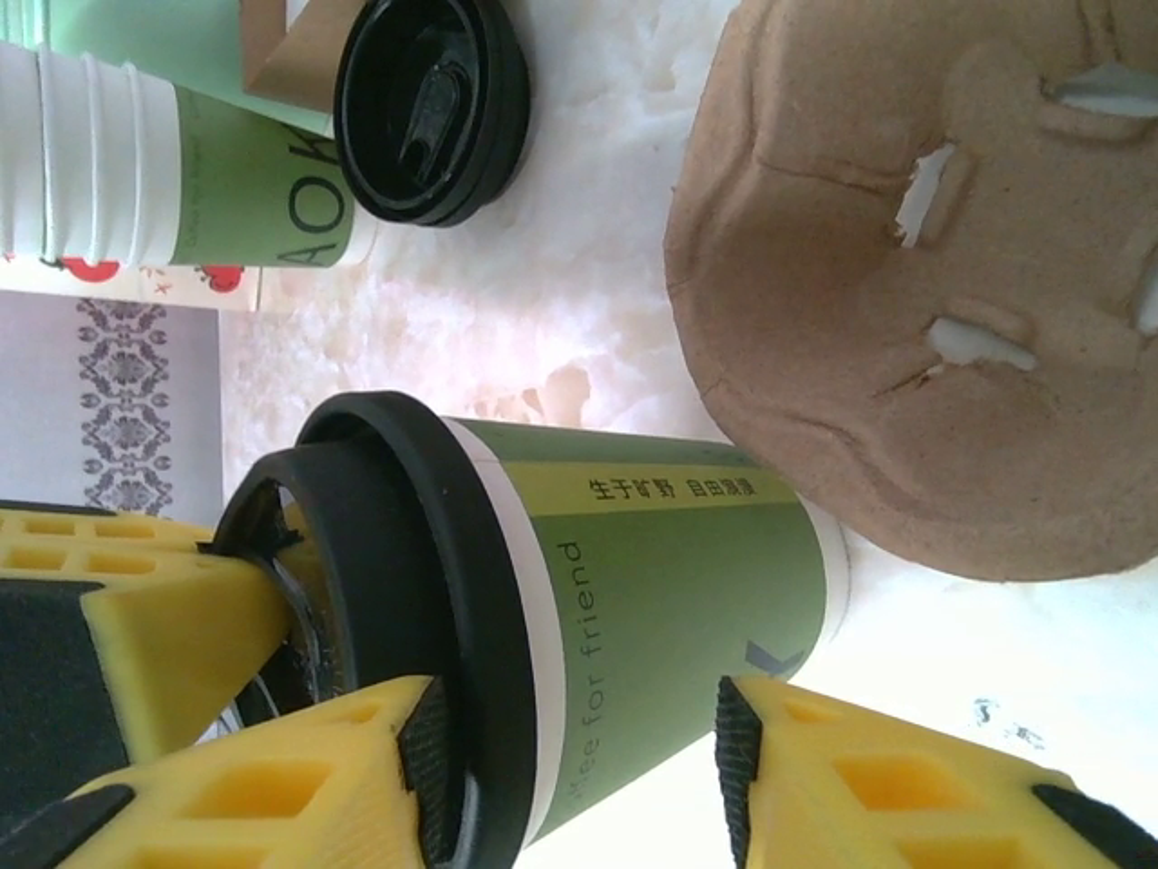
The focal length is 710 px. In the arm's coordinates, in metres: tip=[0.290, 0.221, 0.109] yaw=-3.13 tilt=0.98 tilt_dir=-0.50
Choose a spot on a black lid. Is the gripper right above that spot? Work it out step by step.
Black lid: at (431, 98)
Going straight down, the gripper lands at: (940, 596)
Offset right in the picture ≈ -0.185 m
Offset up in the picture ≈ 0.165 m
Picture right, in the arm's axes = (cos(yaw), sin(yaw)) = (cos(-3.13), sin(-3.13)) = (-1.000, -0.012)
Picture up, in the arm's axes = (-sin(yaw), cos(yaw)) = (0.012, -1.000)
Move = offset right × picture right + offset up × picture up = -0.185 × (-1.000, -0.012) + 0.165 × (0.012, -1.000) = (0.187, -0.163) m
Target = tip + move = (0.290, 0.221) + (0.187, -0.163) = (0.477, 0.058) m
Distance to move = √(0.187² + (-0.163)²) = 0.248 m
Lined up (within 0.02 m)? 0.248 ≥ 0.02, so no
